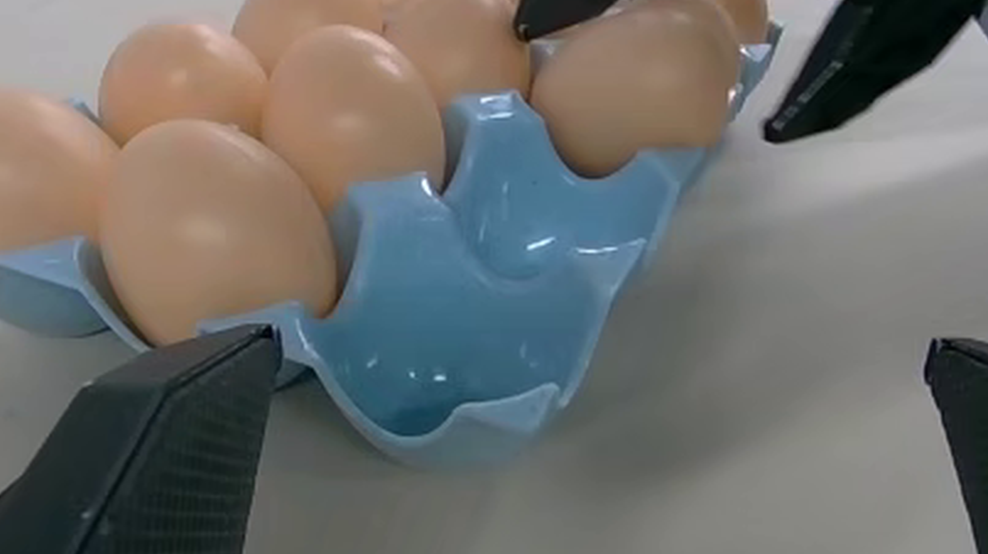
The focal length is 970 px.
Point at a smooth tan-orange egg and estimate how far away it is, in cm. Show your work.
Location: (351, 113)
Edge pixels: (264, 131), (432, 97)
Span in the image = sqrt((432 - 264)^2 + (131 - 97)^2) = 171 px
Real span ≈ 3.4 cm
Depth = focal length * real span / span in the image = 970 * 3.4 / 171 = 19.3 cm
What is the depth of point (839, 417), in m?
0.192
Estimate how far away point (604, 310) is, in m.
0.165
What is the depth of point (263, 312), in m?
0.155
